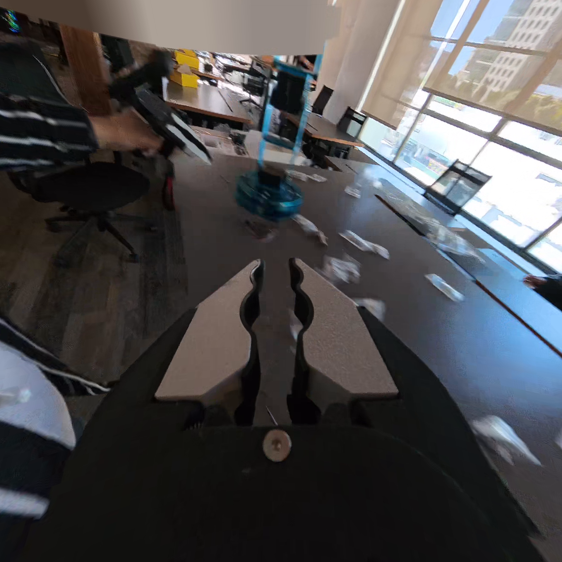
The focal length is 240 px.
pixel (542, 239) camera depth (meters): 2.63
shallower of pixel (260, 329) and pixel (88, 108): pixel (260, 329)
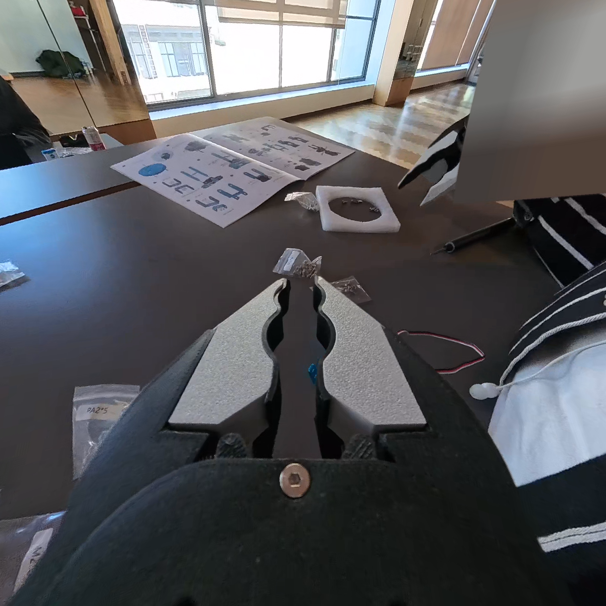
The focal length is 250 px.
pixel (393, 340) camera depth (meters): 0.09
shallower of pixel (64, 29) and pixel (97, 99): pixel (64, 29)
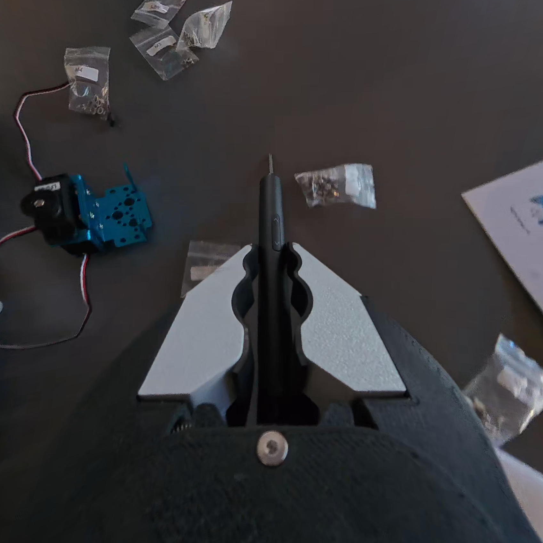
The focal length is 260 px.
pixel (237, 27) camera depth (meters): 0.25
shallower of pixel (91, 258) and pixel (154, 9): pixel (91, 258)
